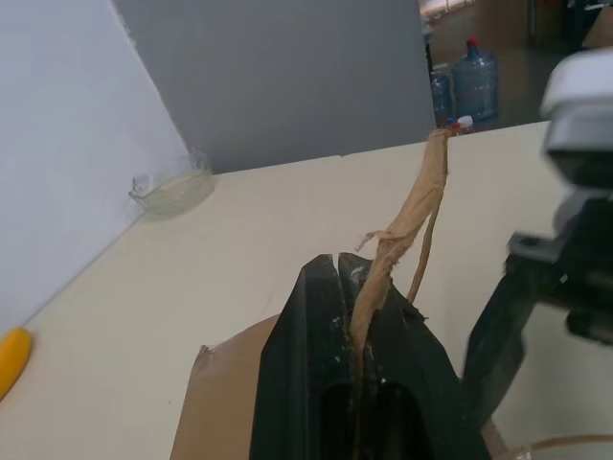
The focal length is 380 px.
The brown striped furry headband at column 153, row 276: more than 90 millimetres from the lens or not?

not visible

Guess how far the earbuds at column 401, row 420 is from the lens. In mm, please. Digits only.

earbuds not visible

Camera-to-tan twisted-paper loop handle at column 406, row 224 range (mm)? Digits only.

69

